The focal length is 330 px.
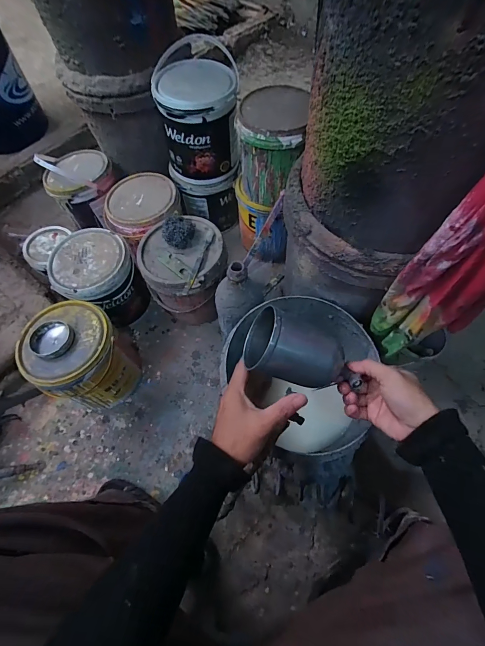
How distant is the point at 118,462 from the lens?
72.5 centimetres

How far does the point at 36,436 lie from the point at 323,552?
0.669 meters

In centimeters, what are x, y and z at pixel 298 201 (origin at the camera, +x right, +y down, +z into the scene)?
(8.8, -19.2, 51.9)

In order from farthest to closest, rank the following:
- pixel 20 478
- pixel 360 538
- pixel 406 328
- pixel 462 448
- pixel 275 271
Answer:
pixel 275 271
pixel 20 478
pixel 360 538
pixel 406 328
pixel 462 448

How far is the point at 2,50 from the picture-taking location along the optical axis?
40.74 inches

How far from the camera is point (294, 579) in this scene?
632mm

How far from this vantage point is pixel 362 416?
0.411 metres

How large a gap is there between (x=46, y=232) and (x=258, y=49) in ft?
4.234

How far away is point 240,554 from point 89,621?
44.4 cm

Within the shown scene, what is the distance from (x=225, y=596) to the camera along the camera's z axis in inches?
24.25

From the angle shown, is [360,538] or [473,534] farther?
[360,538]

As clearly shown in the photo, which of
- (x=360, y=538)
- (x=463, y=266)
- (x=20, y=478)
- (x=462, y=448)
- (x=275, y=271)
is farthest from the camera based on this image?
(x=275, y=271)

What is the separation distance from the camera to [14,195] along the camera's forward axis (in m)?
1.108

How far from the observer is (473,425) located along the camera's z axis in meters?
0.732

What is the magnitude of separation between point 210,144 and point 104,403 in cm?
63.3

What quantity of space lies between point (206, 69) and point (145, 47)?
136 millimetres

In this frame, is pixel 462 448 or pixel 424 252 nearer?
pixel 462 448

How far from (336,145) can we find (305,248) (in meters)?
0.178

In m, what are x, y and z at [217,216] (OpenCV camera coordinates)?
(-0.071, -0.306, 0.940)

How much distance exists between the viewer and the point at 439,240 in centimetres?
35.4

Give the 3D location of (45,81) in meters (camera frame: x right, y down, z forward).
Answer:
(-0.862, -1.054, 1.438)

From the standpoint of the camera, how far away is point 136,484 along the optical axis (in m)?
0.699

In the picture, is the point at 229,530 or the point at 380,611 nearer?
the point at 380,611
